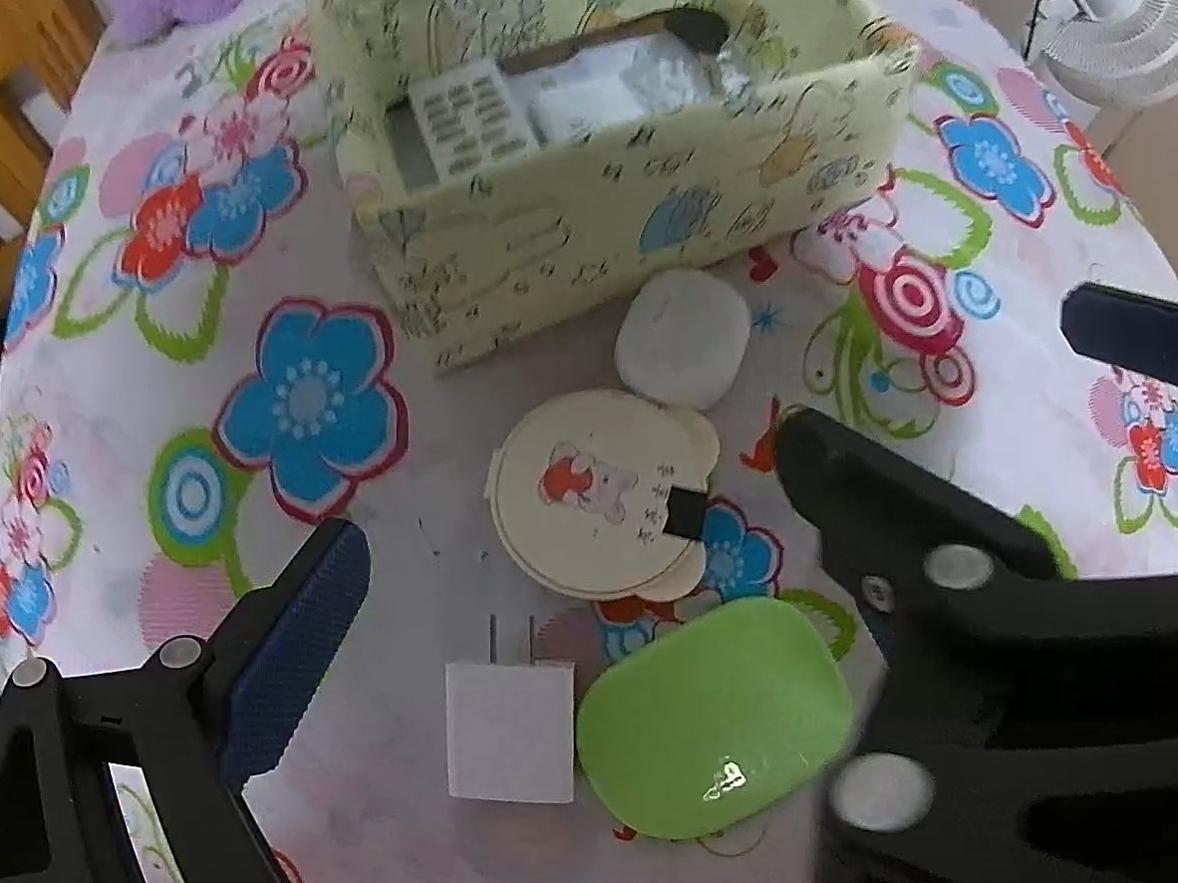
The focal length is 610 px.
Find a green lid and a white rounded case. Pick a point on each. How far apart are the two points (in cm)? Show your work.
Green lid: pixel (717, 720), depth ≈ 17.4 cm
White rounded case: pixel (682, 351), depth ≈ 21.8 cm
Difference across the image ≈ 12.2 cm
Depth difference = 21.8 − 17.4 = 4.4 cm
Total distance = √(difference across the image² + depth difference²) = √(12.2² + 4.4²) = 13.0 cm
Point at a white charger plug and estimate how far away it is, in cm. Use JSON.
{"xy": [509, 739], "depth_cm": 15.7}
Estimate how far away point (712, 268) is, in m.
0.25
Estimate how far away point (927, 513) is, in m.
0.07
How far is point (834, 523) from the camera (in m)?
0.08
